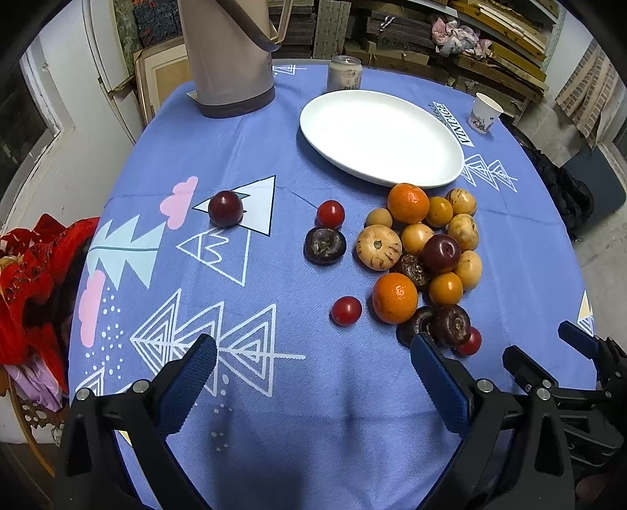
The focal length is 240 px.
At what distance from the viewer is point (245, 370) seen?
0.671 feet

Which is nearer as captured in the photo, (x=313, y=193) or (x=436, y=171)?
(x=313, y=193)

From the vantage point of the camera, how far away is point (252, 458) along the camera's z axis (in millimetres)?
168

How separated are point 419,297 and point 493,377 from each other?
0.141m

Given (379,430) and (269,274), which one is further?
(269,274)

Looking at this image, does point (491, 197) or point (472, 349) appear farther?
point (491, 197)

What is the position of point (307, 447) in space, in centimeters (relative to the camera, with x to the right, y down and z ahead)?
(-0.6, 16.5, 17.6)

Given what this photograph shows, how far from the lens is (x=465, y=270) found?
0.221 metres

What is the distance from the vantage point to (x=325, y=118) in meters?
0.343

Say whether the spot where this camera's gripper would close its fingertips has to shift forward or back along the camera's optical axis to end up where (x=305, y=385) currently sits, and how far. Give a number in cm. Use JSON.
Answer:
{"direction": "forward", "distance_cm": 7.2}

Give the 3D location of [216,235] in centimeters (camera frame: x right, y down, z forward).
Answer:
(-11.4, -3.7, 26.2)

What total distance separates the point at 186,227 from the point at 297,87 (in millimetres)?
386

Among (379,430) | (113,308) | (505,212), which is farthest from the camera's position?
(505,212)

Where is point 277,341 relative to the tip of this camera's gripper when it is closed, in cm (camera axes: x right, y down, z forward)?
(-3.5, 3.5, 8.7)

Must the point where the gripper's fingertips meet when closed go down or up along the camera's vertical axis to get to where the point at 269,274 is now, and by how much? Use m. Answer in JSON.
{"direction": "up", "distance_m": 0.027}

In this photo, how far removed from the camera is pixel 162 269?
24.1 centimetres

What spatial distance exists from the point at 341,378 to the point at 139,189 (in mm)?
377

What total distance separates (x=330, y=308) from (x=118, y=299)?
0.833 ft

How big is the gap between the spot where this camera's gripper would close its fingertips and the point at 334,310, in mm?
86

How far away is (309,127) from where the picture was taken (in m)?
0.313

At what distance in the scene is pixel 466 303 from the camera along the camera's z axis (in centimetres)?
23.9

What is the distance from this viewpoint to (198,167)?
12.08 inches

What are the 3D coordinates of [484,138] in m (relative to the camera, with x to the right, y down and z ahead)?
(0.386, -0.293, 0.391)

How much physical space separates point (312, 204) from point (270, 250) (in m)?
0.076

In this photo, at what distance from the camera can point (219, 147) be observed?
32.6cm

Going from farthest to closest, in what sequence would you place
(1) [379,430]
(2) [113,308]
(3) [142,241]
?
(3) [142,241], (2) [113,308], (1) [379,430]

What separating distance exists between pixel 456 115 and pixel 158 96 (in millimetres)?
1487
